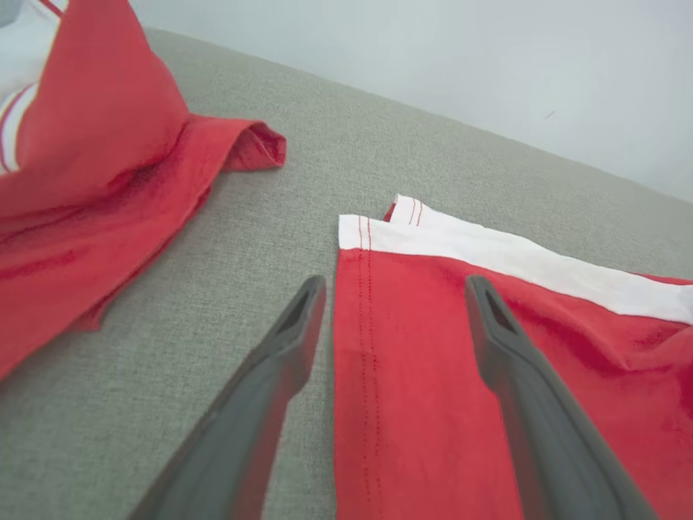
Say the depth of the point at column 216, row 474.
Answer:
About 5.8 centimetres.
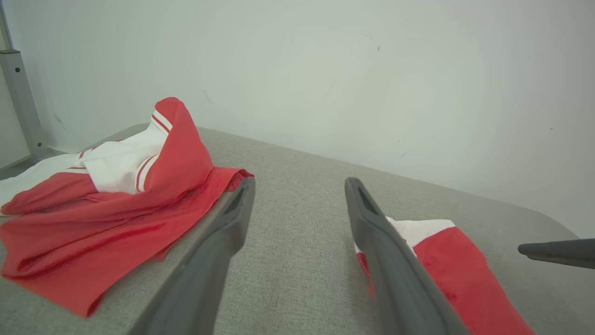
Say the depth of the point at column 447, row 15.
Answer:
About 48.4 centimetres.
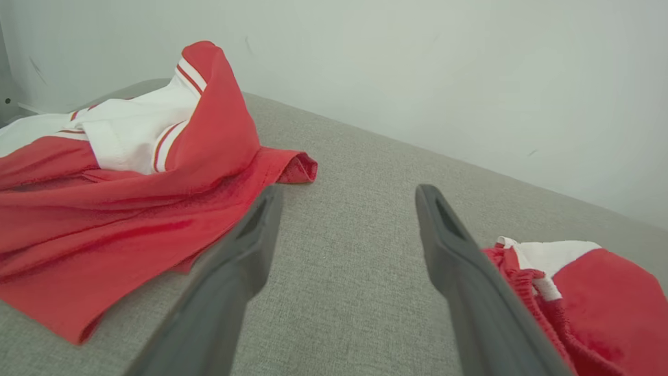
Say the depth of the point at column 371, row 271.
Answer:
About 24.0 centimetres.
